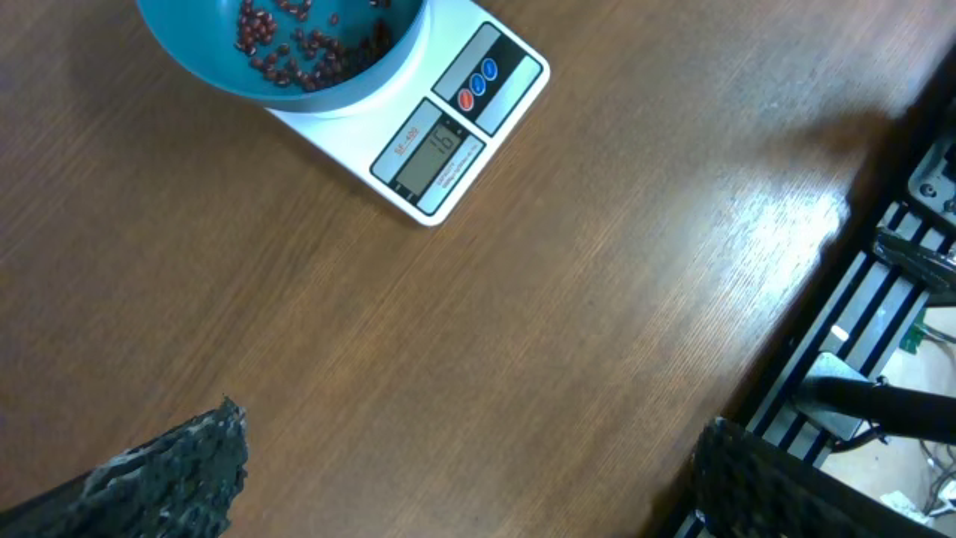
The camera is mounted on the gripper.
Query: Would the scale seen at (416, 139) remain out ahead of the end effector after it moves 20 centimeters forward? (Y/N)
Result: Y
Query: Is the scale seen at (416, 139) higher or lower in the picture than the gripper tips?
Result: Higher
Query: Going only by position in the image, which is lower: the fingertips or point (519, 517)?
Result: Point (519, 517)
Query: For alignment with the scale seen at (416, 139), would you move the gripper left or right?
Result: Left!
